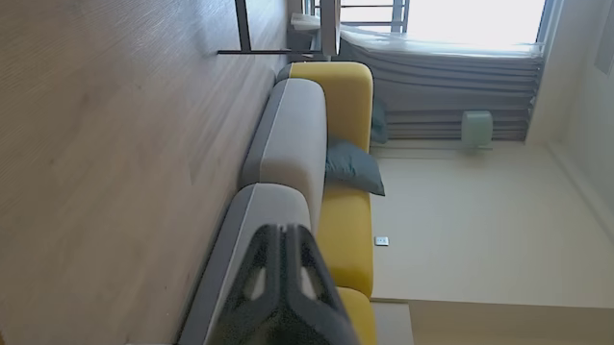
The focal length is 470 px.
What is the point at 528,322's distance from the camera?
100.42 inches

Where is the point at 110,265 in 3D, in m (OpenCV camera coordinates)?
(-0.428, 0.202, 1.003)

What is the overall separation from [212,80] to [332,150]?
1.404 meters

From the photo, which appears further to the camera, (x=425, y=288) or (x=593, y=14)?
(x=593, y=14)

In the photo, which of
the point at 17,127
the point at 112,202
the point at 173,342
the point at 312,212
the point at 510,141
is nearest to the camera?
the point at 17,127

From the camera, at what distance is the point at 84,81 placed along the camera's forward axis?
89.8 cm

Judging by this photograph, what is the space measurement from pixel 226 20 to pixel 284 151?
2.047ft

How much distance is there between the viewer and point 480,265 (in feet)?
8.870

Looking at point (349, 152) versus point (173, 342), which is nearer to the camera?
point (173, 342)

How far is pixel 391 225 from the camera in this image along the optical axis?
9.865 ft

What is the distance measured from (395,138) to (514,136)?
0.937 metres

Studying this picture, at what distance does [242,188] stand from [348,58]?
201.6 centimetres

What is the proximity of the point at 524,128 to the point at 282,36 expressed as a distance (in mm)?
2030

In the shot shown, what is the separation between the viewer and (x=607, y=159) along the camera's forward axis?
3.108 metres

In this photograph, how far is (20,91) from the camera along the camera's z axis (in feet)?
2.360

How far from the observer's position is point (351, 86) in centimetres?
301.2

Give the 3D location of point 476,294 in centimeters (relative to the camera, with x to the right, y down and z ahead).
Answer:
(90.8, 65.8, 253.3)

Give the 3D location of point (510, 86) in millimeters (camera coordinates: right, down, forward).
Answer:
(1532, -650, 3584)

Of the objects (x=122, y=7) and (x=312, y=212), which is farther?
(x=312, y=212)

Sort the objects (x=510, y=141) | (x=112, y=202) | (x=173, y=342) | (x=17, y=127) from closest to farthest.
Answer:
(x=17, y=127) < (x=112, y=202) < (x=173, y=342) < (x=510, y=141)

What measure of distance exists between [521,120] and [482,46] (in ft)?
2.151

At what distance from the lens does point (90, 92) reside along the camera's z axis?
36.20 inches

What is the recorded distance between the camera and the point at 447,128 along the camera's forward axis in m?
3.768
